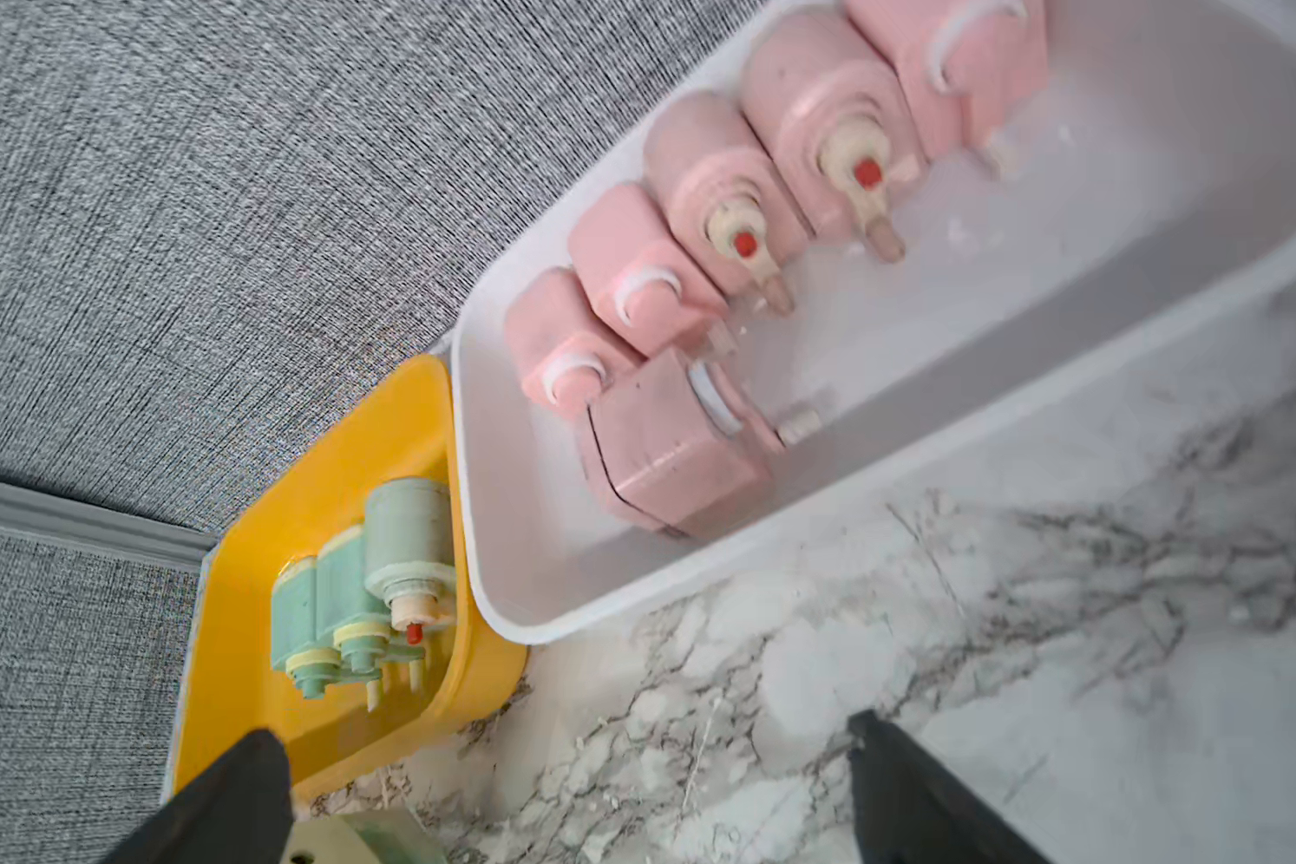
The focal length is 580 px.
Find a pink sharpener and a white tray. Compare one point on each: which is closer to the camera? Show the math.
Pink sharpener: at (735, 219), depth ~ 27.5 cm
White tray: at (1197, 157), depth ~ 22.6 cm
Compare the depths: 22.6 < 27.5
Closer to the camera: white tray
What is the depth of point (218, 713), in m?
0.493
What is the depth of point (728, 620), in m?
0.292
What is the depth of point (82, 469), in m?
0.703
